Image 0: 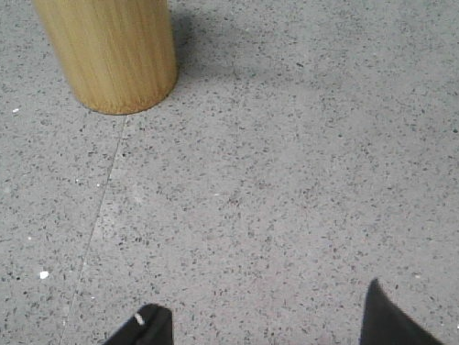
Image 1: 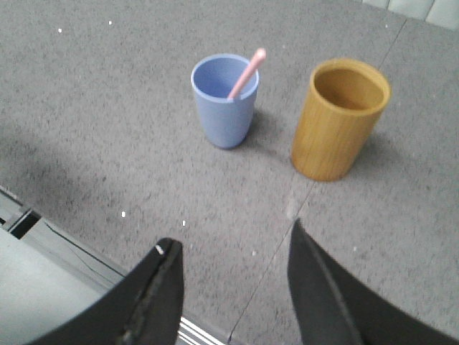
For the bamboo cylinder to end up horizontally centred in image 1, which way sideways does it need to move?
left

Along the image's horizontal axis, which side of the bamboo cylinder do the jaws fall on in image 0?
right

